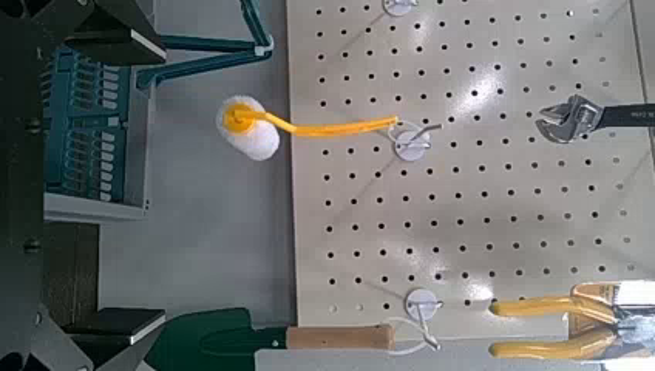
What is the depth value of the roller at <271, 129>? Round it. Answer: 32 cm
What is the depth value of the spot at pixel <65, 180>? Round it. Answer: 29 cm
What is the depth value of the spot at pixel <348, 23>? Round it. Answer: 40 cm
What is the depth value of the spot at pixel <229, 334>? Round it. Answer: 29 cm
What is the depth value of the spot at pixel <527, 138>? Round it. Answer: 37 cm
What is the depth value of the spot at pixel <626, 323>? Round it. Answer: 27 cm
